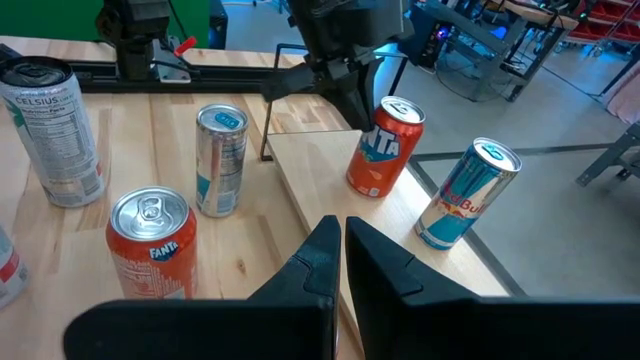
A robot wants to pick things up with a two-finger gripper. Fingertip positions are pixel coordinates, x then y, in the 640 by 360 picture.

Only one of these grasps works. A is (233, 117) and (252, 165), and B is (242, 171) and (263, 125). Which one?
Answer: A

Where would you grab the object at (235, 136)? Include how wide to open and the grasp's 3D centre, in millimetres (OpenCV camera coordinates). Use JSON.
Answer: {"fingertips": [[186, 138], [255, 143]], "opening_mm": 72, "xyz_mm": [-105, -40, 355]}

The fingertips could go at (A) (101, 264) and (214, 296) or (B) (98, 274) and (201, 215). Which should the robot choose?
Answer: B

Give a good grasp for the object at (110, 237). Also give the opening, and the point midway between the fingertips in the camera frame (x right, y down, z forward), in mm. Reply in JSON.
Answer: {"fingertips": [[93, 251], [208, 229]], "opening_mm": 85, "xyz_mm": [-133, 51, 264]}

